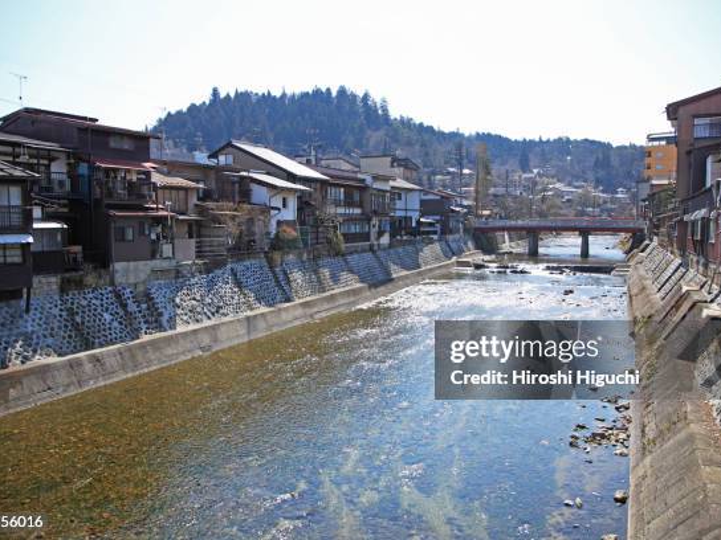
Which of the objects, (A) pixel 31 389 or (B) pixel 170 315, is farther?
(B) pixel 170 315

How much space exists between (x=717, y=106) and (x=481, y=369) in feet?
69.8

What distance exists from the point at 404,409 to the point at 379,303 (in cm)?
1995

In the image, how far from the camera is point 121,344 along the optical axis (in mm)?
20206

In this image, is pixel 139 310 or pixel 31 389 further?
pixel 139 310

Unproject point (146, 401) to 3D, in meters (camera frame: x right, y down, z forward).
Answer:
(-6.48, 3.99, 17.62)

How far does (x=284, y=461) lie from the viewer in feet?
46.0

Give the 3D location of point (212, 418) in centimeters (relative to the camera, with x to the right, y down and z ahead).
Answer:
(-420, 424, 1654)

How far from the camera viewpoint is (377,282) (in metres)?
41.1

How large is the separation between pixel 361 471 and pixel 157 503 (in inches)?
177

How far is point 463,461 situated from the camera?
555 inches

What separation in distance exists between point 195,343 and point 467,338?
1259 cm

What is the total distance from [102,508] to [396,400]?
9.30 meters

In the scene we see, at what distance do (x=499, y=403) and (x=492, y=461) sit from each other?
444 cm

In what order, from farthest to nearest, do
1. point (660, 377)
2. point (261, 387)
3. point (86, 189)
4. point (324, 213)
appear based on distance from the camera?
point (324, 213), point (86, 189), point (261, 387), point (660, 377)

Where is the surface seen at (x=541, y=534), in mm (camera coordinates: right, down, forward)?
(3379, 4939, 10851)

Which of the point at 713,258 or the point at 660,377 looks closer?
the point at 660,377

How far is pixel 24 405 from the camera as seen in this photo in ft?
53.6

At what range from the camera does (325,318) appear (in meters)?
32.0

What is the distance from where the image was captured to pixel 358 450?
14.7 metres

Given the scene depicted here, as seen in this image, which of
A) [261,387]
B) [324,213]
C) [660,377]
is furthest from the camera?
[324,213]

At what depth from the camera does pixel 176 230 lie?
27.4 m

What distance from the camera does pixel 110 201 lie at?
22.9 meters
